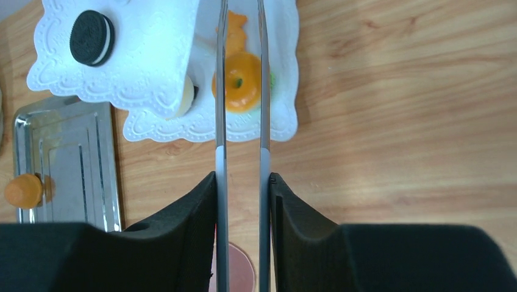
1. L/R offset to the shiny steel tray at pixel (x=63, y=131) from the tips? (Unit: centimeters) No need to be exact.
left: 33
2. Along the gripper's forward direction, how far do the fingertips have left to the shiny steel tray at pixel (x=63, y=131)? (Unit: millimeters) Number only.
226
